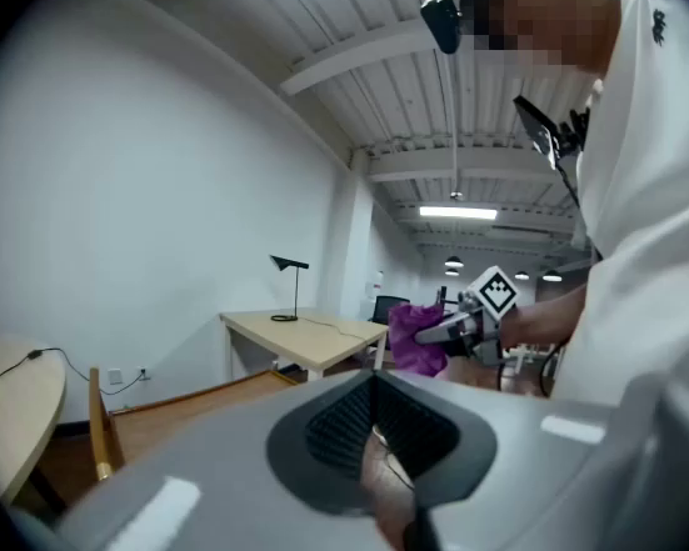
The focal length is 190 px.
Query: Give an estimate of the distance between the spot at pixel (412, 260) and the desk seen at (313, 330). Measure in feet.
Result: 17.0
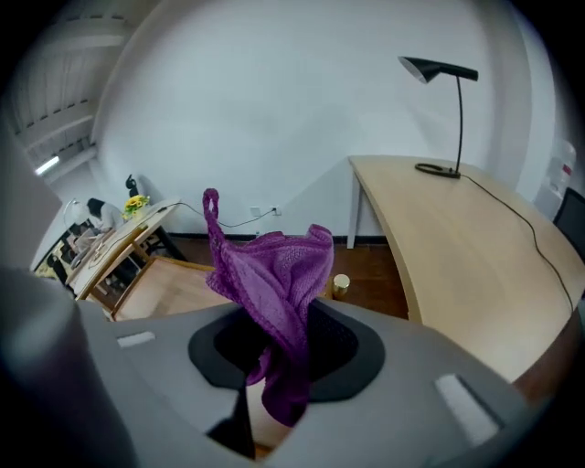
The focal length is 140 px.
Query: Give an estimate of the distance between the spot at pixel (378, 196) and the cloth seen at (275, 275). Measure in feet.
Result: 1.0
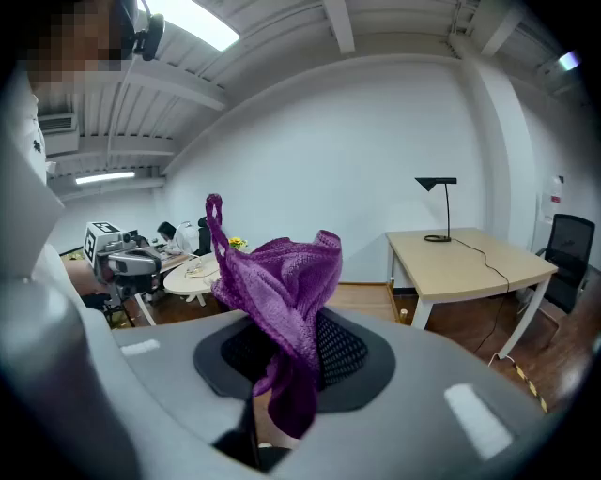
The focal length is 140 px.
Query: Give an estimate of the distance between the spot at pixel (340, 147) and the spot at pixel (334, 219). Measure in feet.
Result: 2.4
